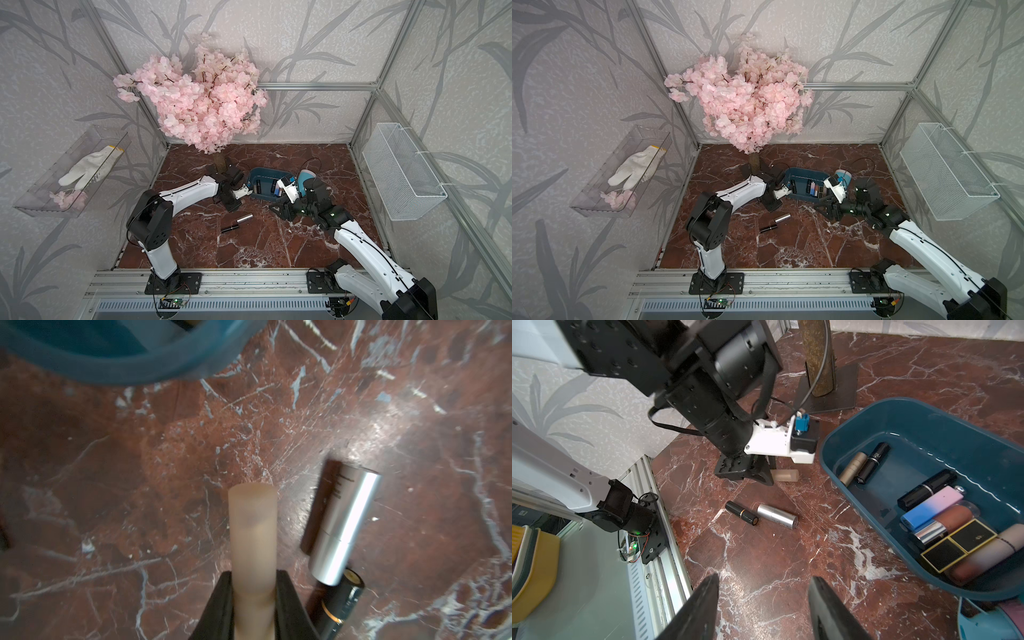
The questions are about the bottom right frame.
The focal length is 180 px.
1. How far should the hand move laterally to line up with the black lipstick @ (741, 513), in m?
Maybe 0.042m left.
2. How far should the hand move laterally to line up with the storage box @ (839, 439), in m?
Maybe 0.131m right.
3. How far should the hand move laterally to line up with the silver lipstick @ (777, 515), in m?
Maybe 0.026m right.
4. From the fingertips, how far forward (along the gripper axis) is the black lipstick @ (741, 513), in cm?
Approx. 22.9cm.
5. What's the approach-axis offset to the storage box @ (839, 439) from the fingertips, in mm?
I'd say 248mm.
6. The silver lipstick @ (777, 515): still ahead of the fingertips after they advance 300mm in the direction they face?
no
